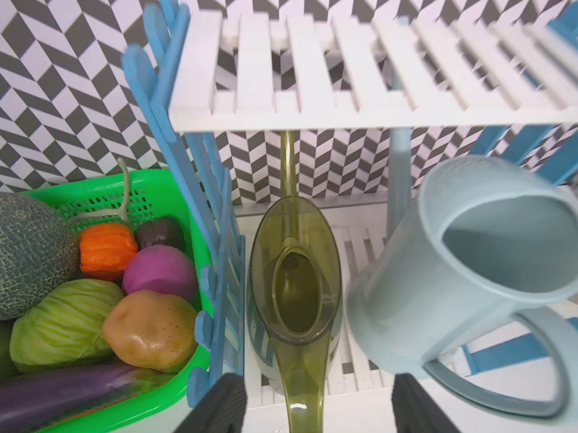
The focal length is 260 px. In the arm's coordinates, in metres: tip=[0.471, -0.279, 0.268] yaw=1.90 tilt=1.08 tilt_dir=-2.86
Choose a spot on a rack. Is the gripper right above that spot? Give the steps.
Rack: pixel (569, 86)
Where the gripper would land: (272, 399)
Offset right in the picture ≈ 0.137 m
Offset up in the picture ≈ 0.115 m
Picture right, in the arm's axes = (cos(yaw), sin(yaw)) = (cos(1.90), sin(1.90)) = (-0.323, 0.946)
Picture up, in the arm's axes = (-sin(yaw), cos(yaw)) = (-0.946, -0.323)
Move = offset right × picture right + offset up × picture up = 0.137 × (-0.323, 0.946) + 0.115 × (-0.946, -0.323) = (-0.153, 0.092) m
New position = tip + move = (0.471, -0.279) + (-0.153, 0.092) = (0.318, -0.187) m
Length of the move = √((-0.153)² + 0.092²) = 0.179 m
Lined up (within 0.02 m)? 0.179 ≥ 0.02, so no
